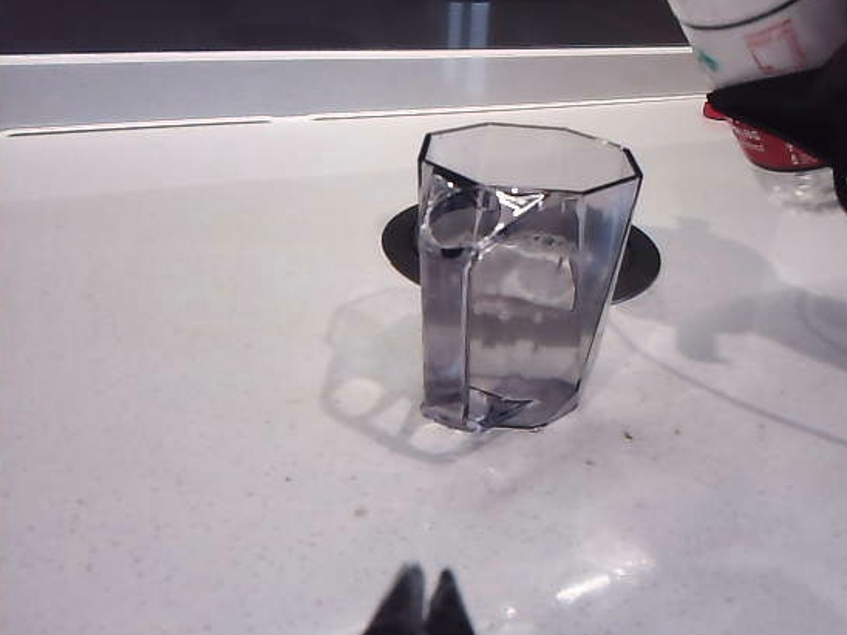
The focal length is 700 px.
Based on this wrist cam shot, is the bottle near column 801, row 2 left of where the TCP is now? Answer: no
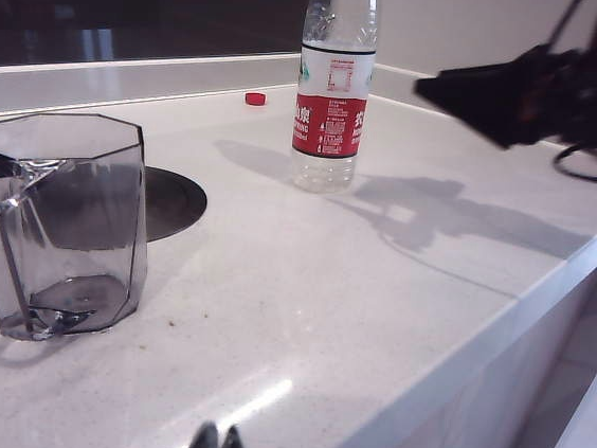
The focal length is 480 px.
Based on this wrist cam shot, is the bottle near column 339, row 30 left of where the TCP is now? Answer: no
